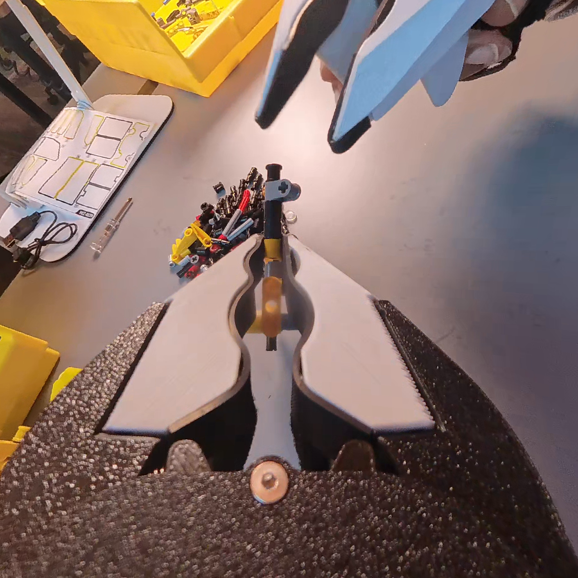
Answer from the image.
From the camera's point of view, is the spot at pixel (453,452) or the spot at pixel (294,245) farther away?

The spot at pixel (294,245)

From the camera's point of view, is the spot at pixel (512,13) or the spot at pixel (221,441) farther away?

The spot at pixel (512,13)

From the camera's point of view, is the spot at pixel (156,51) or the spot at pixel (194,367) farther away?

The spot at pixel (156,51)

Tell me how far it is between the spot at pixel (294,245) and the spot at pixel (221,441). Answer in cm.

7.3 cm

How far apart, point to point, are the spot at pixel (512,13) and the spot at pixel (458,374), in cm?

14.7 cm

